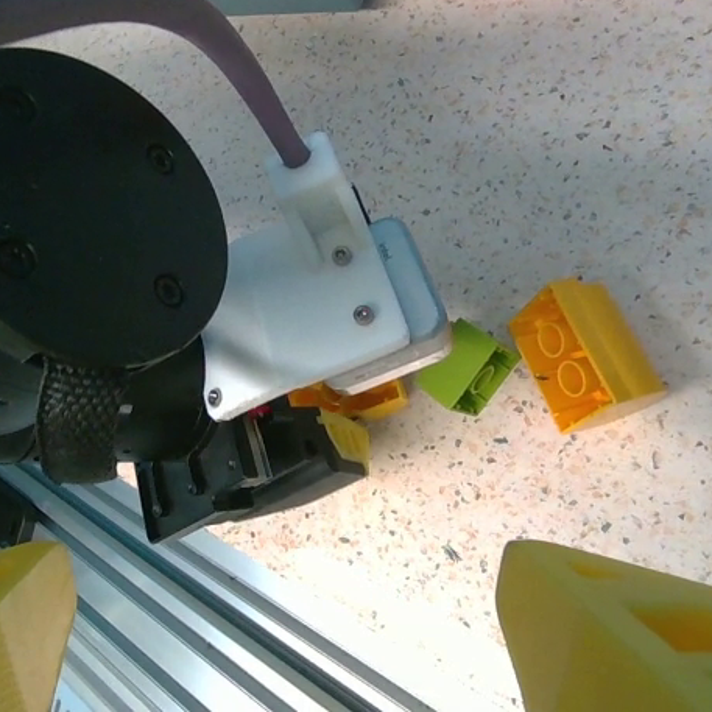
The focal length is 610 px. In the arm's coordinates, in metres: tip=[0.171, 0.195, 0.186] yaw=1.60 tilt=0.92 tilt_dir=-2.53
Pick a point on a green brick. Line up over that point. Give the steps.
Green brick: at (471, 366)
Going straight down, the gripper lands at: (556, 529)
Gap right in the image ≈ -0.016 m
Gap up in the image ≈ 0.061 m
Image right, in the arm's axes = (cos(yaw), sin(yaw)) = (cos(1.60), sin(1.60)) = (-0.029, 1.000)
Image up, in the arm's axes = (-sin(yaw), cos(yaw)) = (-1.000, -0.029)
Move = gap right × image right + gap up × image up = -0.016 × (-0.029, 1.000) + 0.061 × (-1.000, -0.029) = (-0.061, -0.018) m
New position = tip + move = (0.171, 0.195) + (-0.061, -0.018) = (0.110, 0.177) m
Length of the move = √((-0.061)² + (-0.018)²) = 0.064 m
Lined up before the move (within 0.02 m)? 0.064 ≥ 0.02, so no
